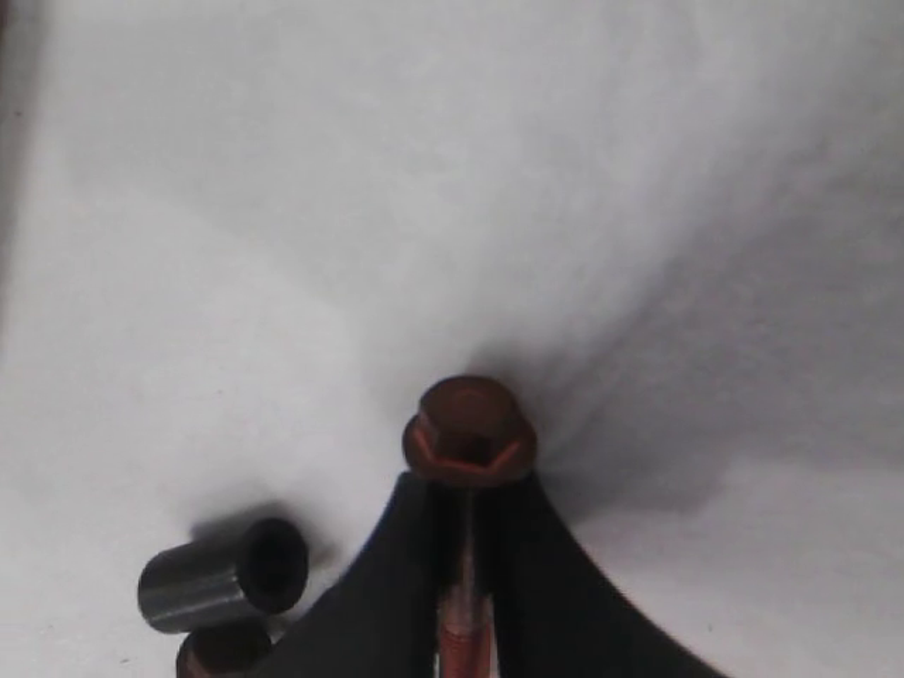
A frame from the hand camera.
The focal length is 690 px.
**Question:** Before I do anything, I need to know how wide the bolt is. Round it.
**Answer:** about 2 cm

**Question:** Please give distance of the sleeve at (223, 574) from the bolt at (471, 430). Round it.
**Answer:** about 6 cm

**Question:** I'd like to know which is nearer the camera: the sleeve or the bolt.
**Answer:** the bolt

